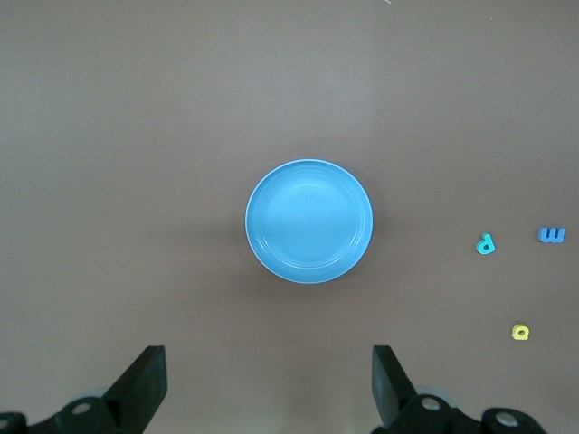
fingers to the blue plate @ 308,221 how far
Report lengths in cm.
Roughly 39.9 cm
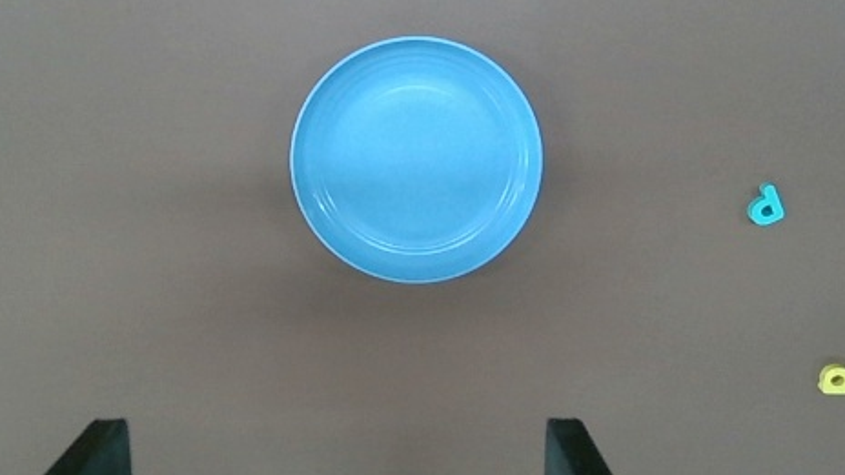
fingers to the blue plate @ 416,162 how far
Report lengths in cm.
Roughly 41.0 cm
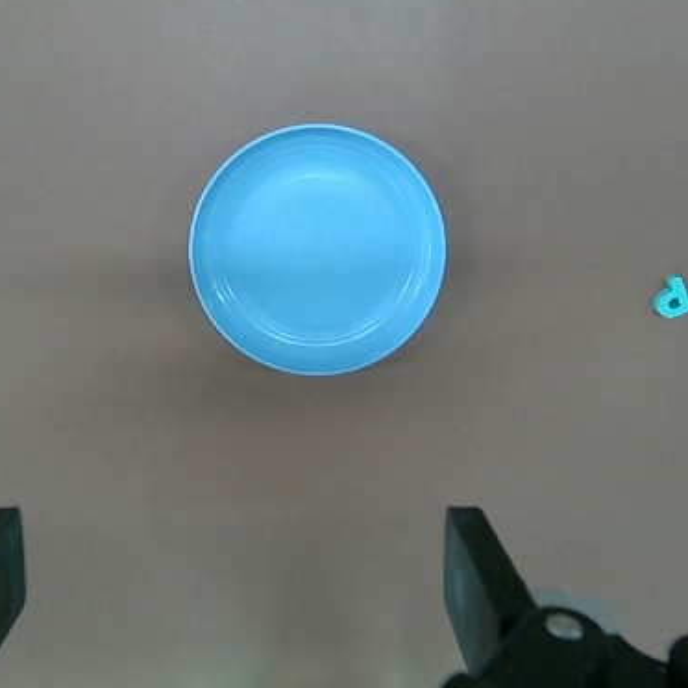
fingers to the blue plate @ 317,250 how far
Report lengths in cm.
Roughly 40.8 cm
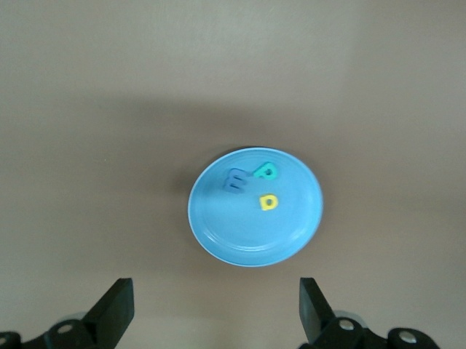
fingers to the blue plate @ 240,233 how far
Report lengths in cm.
Roughly 28.1 cm
